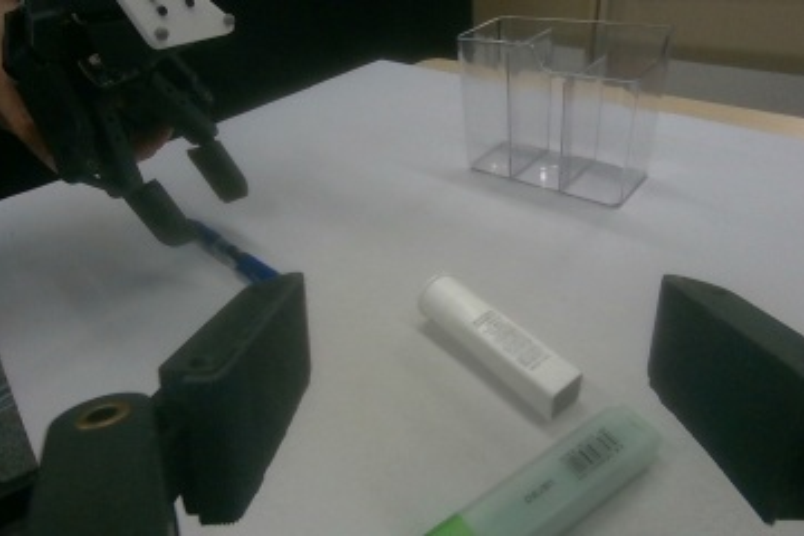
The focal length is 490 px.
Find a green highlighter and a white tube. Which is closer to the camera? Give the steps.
Green highlighter: pixel (554, 474), depth ≈ 17.2 cm
White tube: pixel (499, 342), depth ≈ 21.7 cm
Compare the depths: 17.2 < 21.7
Answer: green highlighter
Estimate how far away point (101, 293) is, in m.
0.31
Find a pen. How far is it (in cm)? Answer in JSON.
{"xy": [235, 260], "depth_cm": 31.3}
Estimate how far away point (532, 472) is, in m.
0.17
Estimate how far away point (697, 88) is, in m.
1.55
